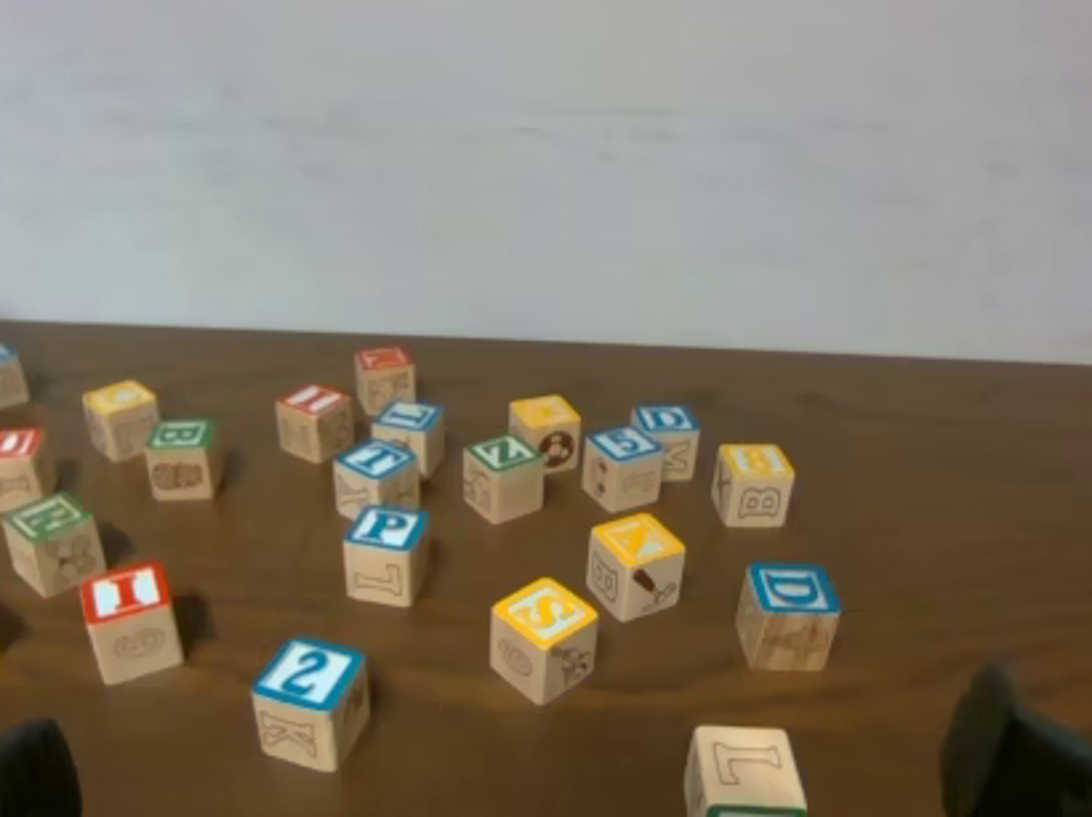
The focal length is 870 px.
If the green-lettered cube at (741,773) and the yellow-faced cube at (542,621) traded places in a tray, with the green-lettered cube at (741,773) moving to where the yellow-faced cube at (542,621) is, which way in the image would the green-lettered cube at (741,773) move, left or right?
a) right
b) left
b

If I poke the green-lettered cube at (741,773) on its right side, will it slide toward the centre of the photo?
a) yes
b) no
a

